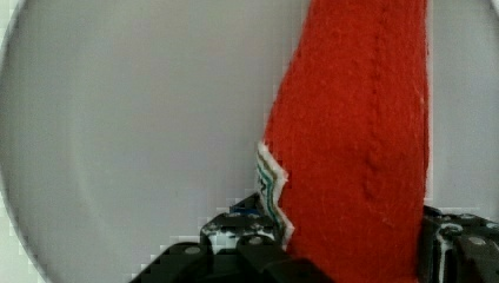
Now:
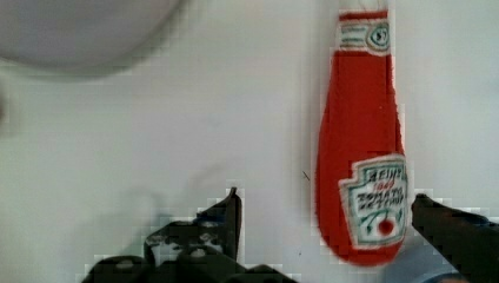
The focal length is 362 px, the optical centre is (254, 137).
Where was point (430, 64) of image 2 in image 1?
out of view
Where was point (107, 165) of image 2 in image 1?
out of view
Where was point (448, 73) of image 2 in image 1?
out of view
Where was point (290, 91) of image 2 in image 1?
out of view
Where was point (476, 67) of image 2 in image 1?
out of view
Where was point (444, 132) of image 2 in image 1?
out of view
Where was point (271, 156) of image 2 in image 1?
out of view
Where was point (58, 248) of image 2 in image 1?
out of view
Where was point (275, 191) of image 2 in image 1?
out of view
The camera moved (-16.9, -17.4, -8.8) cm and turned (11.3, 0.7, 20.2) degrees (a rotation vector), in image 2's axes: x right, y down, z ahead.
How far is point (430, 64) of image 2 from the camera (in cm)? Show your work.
In image 1: out of view, so can't triangulate
Depth by eye ≈ 26.0 cm
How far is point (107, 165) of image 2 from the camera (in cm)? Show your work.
In image 1: out of view, so can't triangulate
Depth by eye ≈ 26.1 cm
